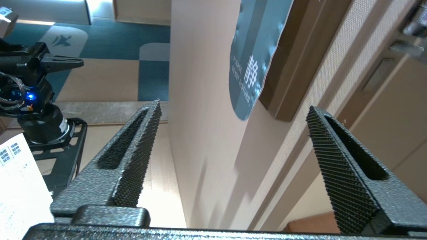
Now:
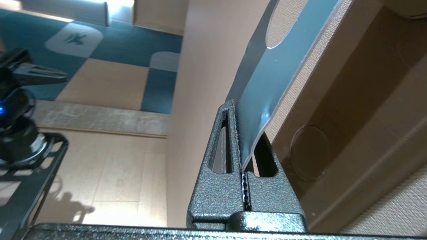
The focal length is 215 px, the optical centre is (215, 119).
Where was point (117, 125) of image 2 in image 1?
[119, 116]
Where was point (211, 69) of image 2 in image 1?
[203, 41]
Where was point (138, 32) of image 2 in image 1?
[122, 27]
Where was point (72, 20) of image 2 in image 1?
[54, 22]
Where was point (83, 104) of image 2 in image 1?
[83, 101]
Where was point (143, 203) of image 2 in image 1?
[156, 181]
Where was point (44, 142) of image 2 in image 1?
[68, 124]
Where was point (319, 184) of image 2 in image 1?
[281, 79]
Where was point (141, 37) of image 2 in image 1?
[126, 31]
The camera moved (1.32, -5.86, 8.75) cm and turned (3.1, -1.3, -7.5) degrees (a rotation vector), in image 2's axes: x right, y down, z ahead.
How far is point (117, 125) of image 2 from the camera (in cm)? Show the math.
Match in image 1: (119, 116)
Lens distortion: small
Corrected for the turn = (119, 116) rotated by (-3.1, 1.3, 7.5) degrees = (125, 116)
Disparity in y = 116 − 125 = -9 px, too small to triangulate
Estimated depth ≈ 133.0 cm
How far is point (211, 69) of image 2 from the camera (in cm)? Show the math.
Match in image 1: (203, 41)
Lens distortion: small
Corrected for the turn = (203, 41) rotated by (-3.1, 1.3, 7.5) degrees = (217, 53)
Disparity in y = 53 − 69 = -16 px
Pixels from centre = 53 − 119 = -66 px
Depth = (focal length × move down − pixels from centre × move ahead) ÷ disparity = (215 × (-5.86) − (-66) × 8.75) ÷ (-16) = (-1259.9 − (-577.5)) ÷ (-16) = -682.4 ÷ (-16) = 42.6 cm
